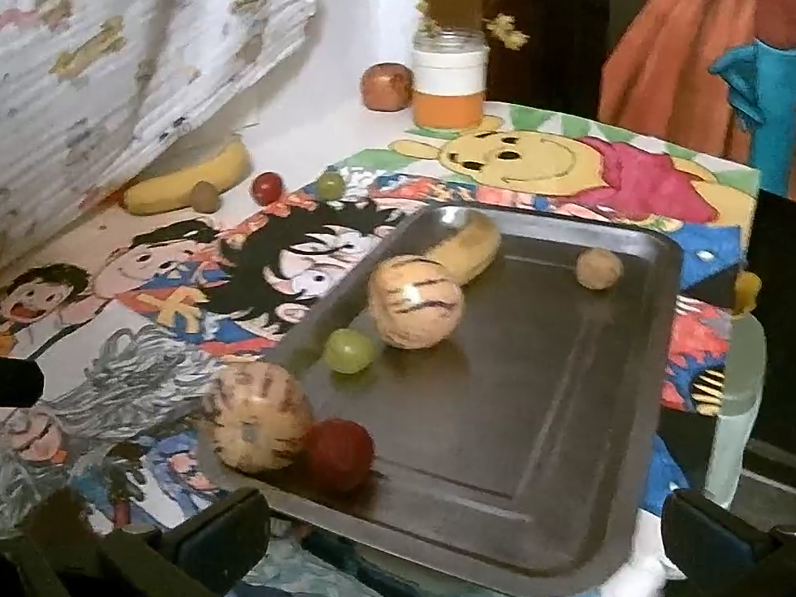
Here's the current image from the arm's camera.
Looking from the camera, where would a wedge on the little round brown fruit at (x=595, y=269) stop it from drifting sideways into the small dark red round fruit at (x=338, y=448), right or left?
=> left
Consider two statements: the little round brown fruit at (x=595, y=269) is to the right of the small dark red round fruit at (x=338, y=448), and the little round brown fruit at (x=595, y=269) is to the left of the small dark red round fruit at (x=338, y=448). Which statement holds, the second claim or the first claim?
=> the first claim
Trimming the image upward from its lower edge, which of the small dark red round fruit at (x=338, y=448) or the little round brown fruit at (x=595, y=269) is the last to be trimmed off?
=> the little round brown fruit
